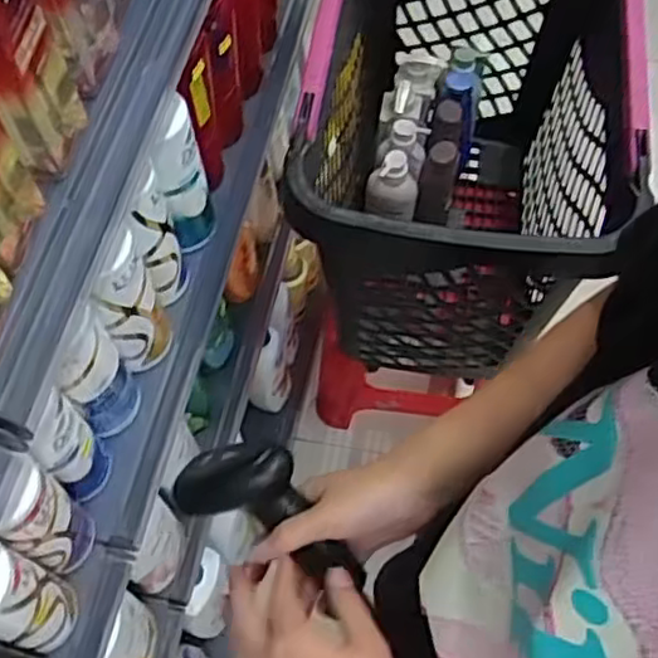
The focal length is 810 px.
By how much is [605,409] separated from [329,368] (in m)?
1.270

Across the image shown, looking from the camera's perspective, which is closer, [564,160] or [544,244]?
[544,244]

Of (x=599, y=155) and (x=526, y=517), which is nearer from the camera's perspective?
(x=526, y=517)

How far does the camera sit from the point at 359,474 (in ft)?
1.871

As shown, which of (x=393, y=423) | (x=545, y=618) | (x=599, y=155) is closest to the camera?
(x=545, y=618)

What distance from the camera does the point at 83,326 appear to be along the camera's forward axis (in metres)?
0.692

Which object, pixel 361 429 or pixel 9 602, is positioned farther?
pixel 361 429

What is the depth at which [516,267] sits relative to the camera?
82.5cm

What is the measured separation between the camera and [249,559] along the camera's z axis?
588 millimetres

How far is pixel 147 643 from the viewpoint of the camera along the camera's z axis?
3.246ft

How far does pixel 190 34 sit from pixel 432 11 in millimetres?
543

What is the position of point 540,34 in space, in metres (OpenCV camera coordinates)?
(0.322, -0.449, 1.216)

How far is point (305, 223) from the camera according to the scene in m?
0.819

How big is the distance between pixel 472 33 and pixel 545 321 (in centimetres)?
51.6

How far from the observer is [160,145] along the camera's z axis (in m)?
0.741

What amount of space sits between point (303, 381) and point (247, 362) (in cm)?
24.8

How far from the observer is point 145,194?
0.734 m

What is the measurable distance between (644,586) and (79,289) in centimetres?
49.7

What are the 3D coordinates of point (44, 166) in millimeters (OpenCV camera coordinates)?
(-189, -108, 533)

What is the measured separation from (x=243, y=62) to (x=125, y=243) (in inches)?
16.41

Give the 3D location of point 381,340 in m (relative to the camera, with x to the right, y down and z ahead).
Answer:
(0.073, 0.015, 1.108)

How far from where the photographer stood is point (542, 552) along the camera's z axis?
38.3cm

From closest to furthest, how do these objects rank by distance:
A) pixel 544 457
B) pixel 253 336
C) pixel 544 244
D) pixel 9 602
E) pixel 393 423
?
pixel 544 457 < pixel 9 602 < pixel 544 244 < pixel 253 336 < pixel 393 423
